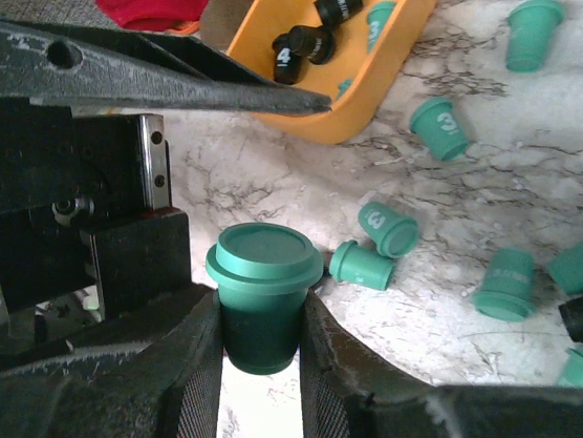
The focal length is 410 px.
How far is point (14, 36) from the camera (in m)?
0.10
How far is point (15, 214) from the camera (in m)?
0.15
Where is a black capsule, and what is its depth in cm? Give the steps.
Position in the image: (311, 42)
Opposite edges: (287, 43), (335, 46)
Size in pixels = sqrt((335 - 287)^2 + (46 - 43)^2) = 48 px
Real size: about 4.8 cm
Distance from the camera = focal length * real size / size in pixels = 410 * 4.8 / 48 = 41.0 cm
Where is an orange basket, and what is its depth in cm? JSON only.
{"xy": [270, 18], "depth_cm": 42.0}
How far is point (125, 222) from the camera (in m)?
0.18
